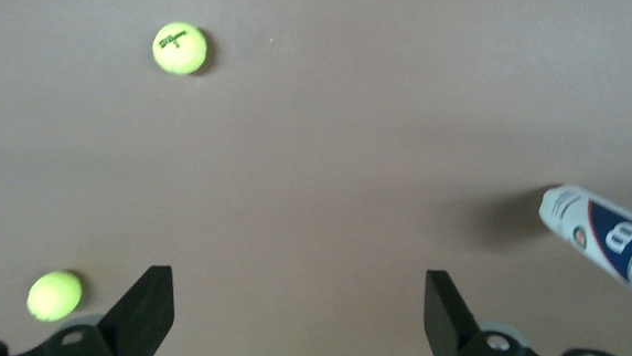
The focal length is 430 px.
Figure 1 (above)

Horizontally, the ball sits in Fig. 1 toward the left.
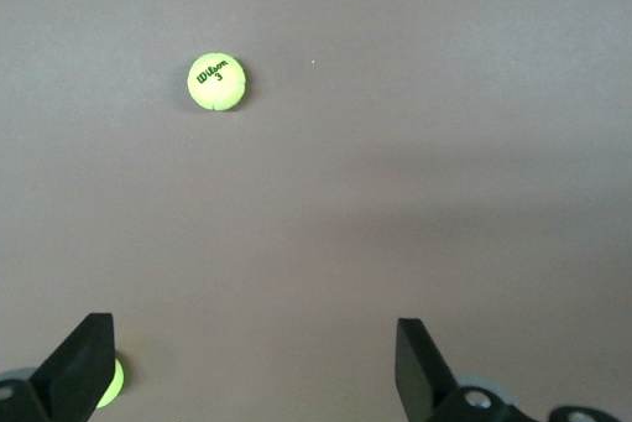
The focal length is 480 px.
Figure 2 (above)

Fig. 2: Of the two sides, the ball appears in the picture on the left.
